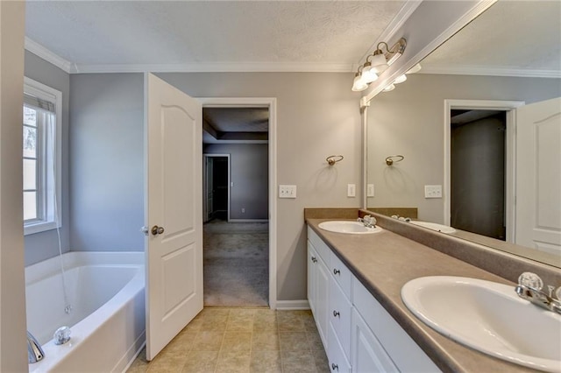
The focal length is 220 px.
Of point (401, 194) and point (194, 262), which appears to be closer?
point (401, 194)

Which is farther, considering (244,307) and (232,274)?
(232,274)

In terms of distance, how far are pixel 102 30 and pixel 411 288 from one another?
8.18 ft

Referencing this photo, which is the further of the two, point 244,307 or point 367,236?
point 244,307

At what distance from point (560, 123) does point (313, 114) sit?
5.22 feet

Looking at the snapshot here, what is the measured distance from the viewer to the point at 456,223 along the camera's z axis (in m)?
1.16

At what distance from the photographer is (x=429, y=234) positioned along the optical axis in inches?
49.6

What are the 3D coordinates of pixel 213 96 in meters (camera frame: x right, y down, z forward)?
(-0.65, -0.86, 2.12)

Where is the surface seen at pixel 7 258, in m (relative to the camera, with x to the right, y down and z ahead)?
(-0.50, 0.13, 0.40)

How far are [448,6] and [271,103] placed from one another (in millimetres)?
1362

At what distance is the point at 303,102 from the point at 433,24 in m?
1.08

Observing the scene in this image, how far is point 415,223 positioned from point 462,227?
310 mm

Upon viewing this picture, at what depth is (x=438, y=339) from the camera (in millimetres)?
508

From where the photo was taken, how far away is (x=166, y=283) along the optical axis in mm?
1666

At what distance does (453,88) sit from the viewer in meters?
1.20

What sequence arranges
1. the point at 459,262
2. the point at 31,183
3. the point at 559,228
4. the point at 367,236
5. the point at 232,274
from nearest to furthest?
1. the point at 559,228
2. the point at 459,262
3. the point at 367,236
4. the point at 31,183
5. the point at 232,274

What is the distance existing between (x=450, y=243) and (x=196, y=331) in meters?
1.92

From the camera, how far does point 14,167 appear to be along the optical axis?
0.41m

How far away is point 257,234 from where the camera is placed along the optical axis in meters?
5.19

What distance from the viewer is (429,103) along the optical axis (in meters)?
1.38

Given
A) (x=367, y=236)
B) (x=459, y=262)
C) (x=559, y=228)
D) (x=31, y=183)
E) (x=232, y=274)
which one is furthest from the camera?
(x=232, y=274)

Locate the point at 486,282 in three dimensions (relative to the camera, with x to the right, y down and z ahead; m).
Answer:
(0.73, 0.34, 0.77)

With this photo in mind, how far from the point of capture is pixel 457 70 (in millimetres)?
1161
